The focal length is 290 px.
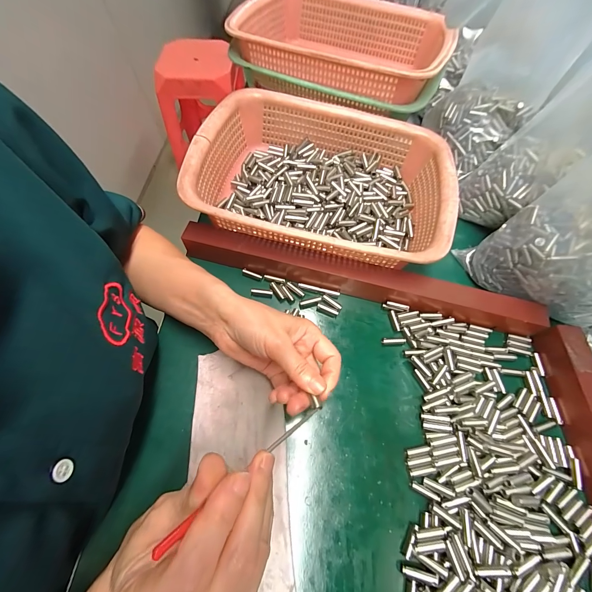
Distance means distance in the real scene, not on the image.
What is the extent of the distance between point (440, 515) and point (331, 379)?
145 millimetres

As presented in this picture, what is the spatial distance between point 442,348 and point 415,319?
0.04 meters

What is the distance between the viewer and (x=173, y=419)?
10.59 inches

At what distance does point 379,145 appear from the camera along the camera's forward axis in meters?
0.40

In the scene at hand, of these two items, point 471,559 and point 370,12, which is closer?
point 471,559

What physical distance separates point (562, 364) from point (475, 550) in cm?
20.5

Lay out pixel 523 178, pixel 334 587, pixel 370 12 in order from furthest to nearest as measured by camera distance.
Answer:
1. pixel 370 12
2. pixel 523 178
3. pixel 334 587

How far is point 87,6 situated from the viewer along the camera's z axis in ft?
3.85

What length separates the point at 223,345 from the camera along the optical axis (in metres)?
0.25

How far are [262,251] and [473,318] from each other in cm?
25.0

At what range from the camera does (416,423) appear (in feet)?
0.92

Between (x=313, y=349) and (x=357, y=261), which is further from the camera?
(x=357, y=261)

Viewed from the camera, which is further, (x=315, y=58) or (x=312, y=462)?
(x=315, y=58)

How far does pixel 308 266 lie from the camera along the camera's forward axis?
311 millimetres

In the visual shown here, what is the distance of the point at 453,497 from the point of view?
243 millimetres

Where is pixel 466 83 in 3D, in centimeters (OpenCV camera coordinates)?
(22.8, -28.5, 38.5)

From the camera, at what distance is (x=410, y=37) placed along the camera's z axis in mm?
461

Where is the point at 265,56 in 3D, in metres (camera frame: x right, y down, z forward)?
(-0.041, -0.320, 0.384)

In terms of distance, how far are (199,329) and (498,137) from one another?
1.461 ft

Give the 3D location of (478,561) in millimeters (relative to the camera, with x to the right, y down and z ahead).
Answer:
(142, 207, 224)

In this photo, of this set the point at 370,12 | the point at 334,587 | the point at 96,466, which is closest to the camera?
the point at 96,466

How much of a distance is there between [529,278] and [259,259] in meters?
0.29

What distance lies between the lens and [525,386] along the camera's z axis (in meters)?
0.30
